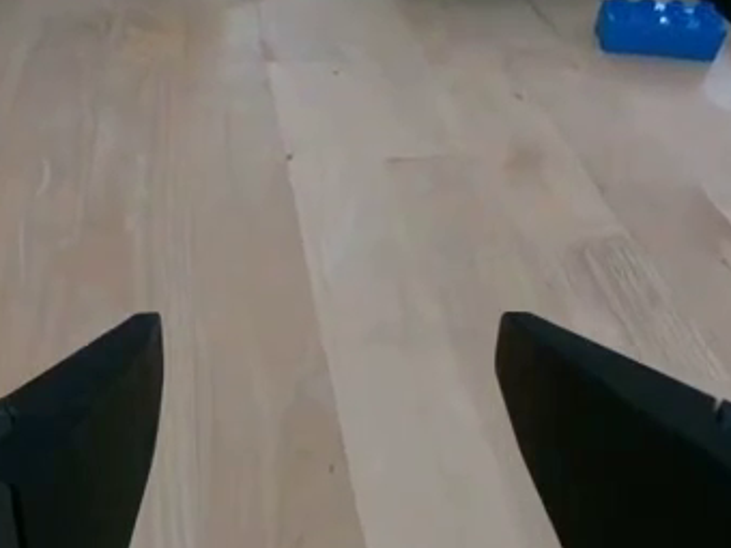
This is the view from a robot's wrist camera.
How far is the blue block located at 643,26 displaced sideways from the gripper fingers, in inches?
Right by 8.0in
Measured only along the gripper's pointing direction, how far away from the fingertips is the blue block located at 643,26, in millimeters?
Approximately 309mm
